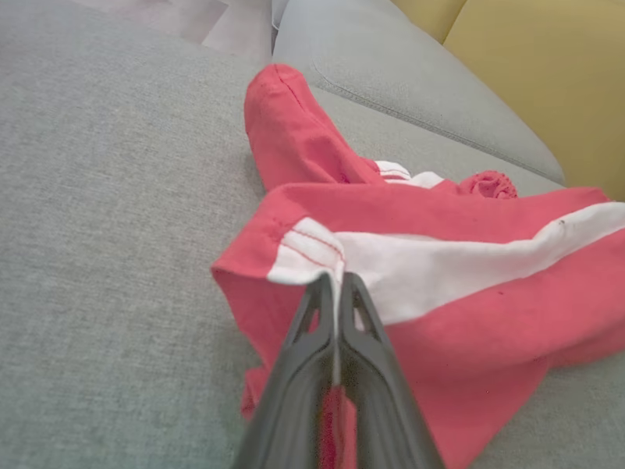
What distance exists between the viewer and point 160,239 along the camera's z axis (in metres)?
0.157

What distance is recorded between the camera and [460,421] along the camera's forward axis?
129 mm

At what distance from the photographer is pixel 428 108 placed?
2.040 ft

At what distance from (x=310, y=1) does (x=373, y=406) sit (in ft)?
3.919

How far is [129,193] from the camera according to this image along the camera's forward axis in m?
0.169

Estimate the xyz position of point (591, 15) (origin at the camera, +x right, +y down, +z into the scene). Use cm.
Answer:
(64.9, -51.1, 85.0)

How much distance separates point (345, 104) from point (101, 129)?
227 millimetres

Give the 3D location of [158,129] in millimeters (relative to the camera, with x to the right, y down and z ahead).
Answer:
(-82, -56, 211)

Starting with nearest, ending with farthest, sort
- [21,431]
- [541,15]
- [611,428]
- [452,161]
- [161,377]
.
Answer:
[21,431]
[161,377]
[611,428]
[452,161]
[541,15]

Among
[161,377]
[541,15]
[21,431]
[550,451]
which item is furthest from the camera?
[541,15]

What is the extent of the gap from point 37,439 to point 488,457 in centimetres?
15.1

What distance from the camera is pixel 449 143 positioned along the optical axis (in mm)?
396

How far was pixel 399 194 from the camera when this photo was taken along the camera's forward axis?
0.143 metres

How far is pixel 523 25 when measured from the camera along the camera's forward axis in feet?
3.519

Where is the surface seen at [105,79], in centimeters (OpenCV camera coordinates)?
(-12.1, -9.0, 23.2)

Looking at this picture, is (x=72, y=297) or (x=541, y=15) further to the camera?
(x=541, y=15)

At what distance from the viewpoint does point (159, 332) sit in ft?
0.428

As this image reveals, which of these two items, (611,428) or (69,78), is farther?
(69,78)

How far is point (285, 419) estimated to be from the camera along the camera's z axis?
0.203 ft

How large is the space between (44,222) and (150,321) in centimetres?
5.7

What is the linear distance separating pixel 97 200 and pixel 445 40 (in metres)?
1.684

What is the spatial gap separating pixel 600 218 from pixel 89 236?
0.247 m
